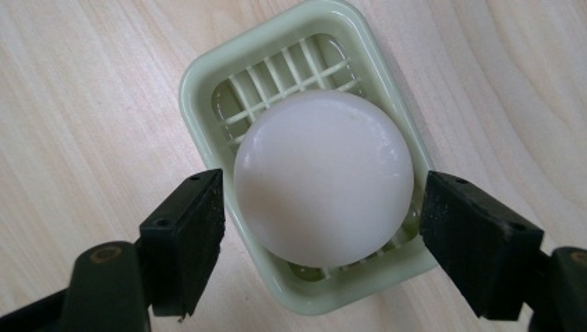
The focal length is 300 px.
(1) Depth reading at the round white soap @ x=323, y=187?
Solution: ~0.102 meters
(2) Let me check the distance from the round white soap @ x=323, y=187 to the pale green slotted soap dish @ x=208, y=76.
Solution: ~0.065 meters
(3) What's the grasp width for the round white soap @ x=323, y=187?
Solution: ~0.062 meters
